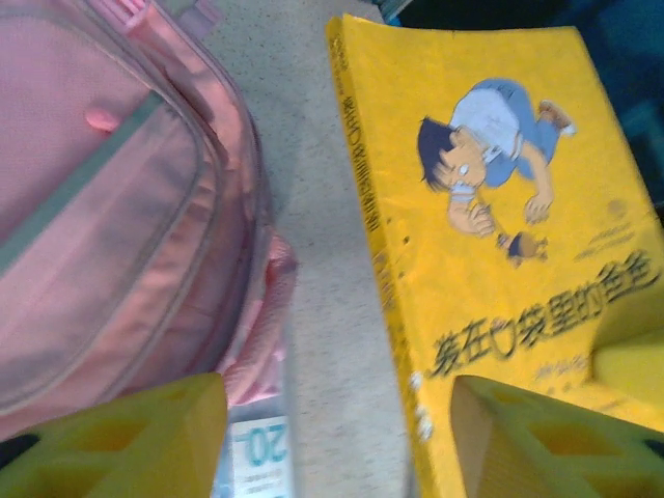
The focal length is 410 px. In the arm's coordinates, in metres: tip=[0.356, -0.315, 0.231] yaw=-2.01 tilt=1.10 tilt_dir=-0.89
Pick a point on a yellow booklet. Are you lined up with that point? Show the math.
Yellow booklet: pixel (515, 232)
Spot straight below the gripper: (137, 420)
Error right in the image ~ 0.105 m
Error up in the image ~ 0.079 m
Image right, in the arm's axes = (cos(yaw), sin(yaw)) = (cos(-2.01), sin(-2.01)) = (-0.425, -0.905)
Image up, in the arm's axes = (-sin(yaw), cos(yaw)) = (0.905, -0.425)
Move = error right * image right + error up * image up = 0.105 * (-0.425, -0.905) + 0.079 * (0.905, -0.425) = (0.027, -0.129) m
Goal = tip + move = (0.356, -0.315) + (0.027, -0.129) = (0.383, -0.444) m
Length of the move = sqrt(0.027**2 + (-0.129)**2) = 0.132 m
Lined up (within 0.02 m)? 0.132 >= 0.02, so no
